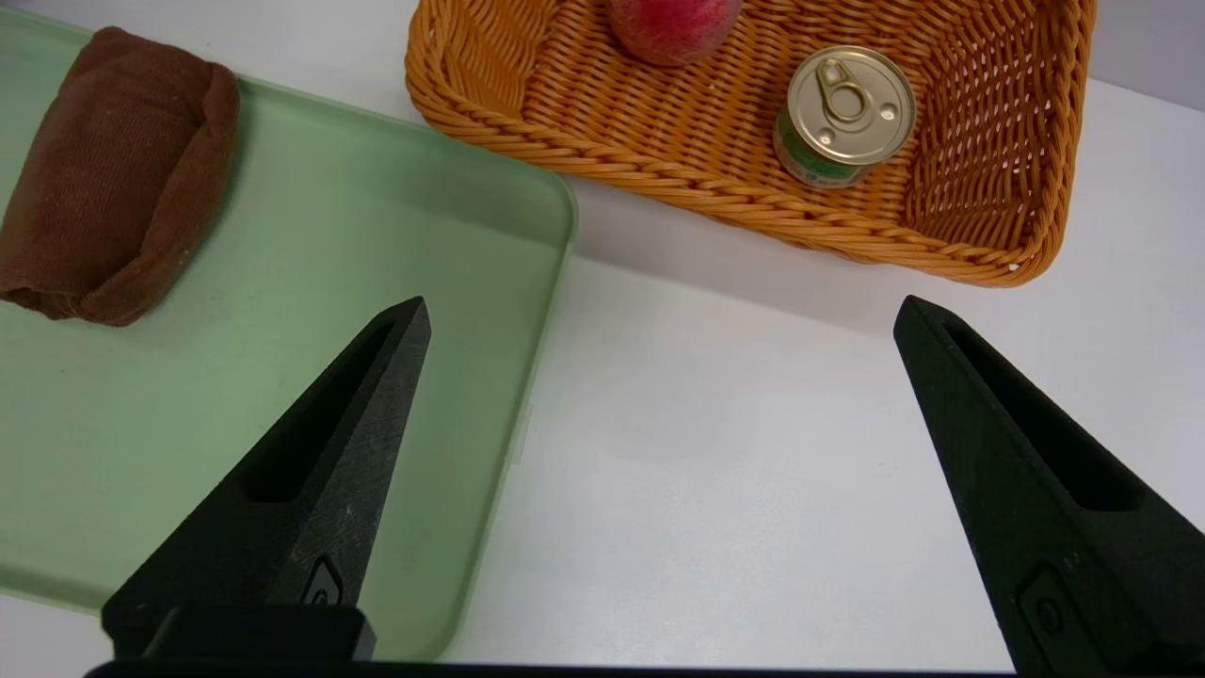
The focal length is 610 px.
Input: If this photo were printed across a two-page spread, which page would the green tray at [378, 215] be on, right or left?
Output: left
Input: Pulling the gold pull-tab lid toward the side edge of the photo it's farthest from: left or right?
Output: left
